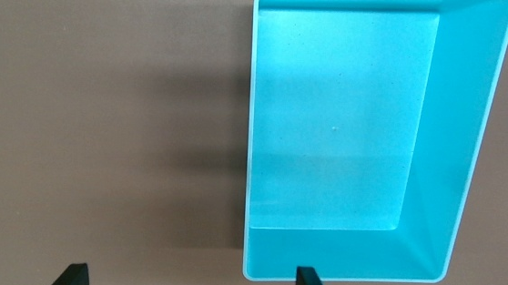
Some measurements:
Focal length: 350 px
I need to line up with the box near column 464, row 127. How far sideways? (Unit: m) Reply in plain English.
Roughly 0.280 m to the right for the box near column 464, row 127.

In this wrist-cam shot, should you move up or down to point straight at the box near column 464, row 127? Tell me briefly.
Up from the camera's view.

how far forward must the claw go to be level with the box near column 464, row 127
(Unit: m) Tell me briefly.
Looks like 0.220 m.

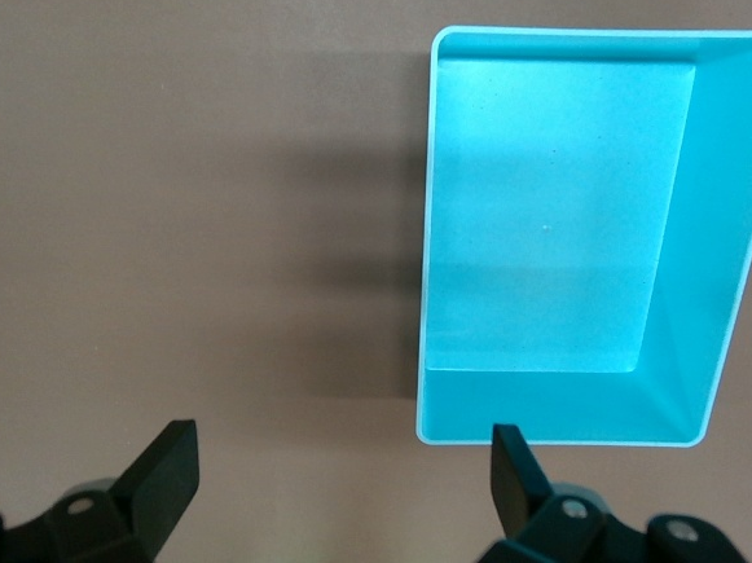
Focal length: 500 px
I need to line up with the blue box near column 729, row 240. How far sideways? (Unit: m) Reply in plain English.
Roughly 0.279 m to the right for the blue box near column 729, row 240.

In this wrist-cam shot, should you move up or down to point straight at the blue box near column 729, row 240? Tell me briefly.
Up from the camera's view.

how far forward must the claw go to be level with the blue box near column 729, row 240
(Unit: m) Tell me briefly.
Looks like 0.222 m.

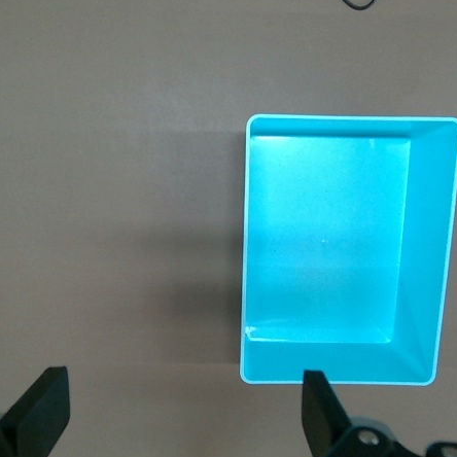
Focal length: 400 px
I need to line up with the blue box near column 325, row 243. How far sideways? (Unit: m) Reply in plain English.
Roughly 0.169 m to the right for the blue box near column 325, row 243.

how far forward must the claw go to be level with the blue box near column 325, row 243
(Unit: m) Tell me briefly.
Looks like 0.397 m.

